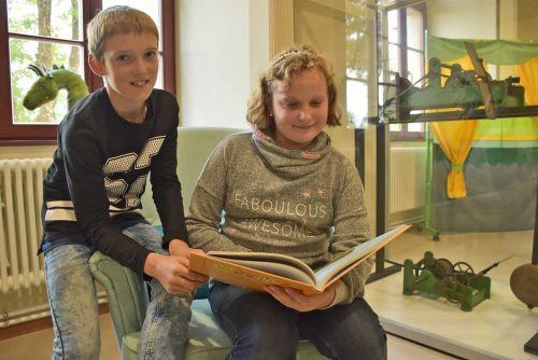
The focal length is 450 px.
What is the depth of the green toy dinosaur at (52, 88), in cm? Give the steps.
Opposite edges: (26, 93), (88, 93)
Physical size: about 21.0 cm
Apparent size = 88 - 26 = 62 px
Depth = focal length * physical size / apparent size = 450 * 21.0 / 62 = 152.4 cm
